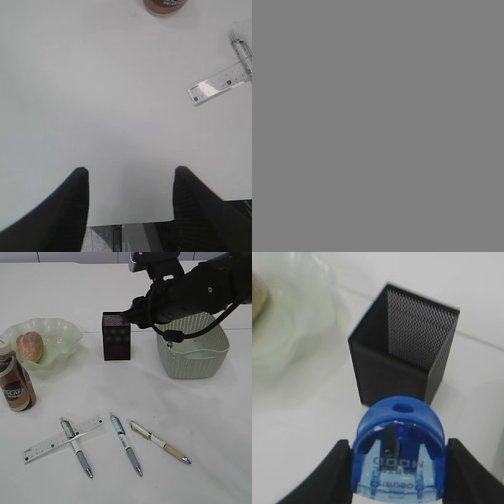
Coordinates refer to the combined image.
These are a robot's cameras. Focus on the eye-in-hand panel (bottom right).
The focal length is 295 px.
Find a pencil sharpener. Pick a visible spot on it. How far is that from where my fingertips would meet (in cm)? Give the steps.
Where the fingertips would meet: pixel (396, 447), depth ≈ 12.1 cm
Pencil sharpener: pixel (399, 452), depth ≈ 10.9 cm
Ahead = object depth - fingertip depth = 10.9 - 12.1 = -1.2 cm
Right of the fingertips ≈ 0.1 cm
Down from the fingertips ≈ -0.1 cm
Straight-line distance = sqrt(ahead^2 + right^2 + down^2) = sqrt((-1.2)^2 + 0.1^2 + (-0.1)^2) = 1.2 cm
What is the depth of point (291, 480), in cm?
28.9
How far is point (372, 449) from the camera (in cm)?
10.8
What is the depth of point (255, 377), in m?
0.349
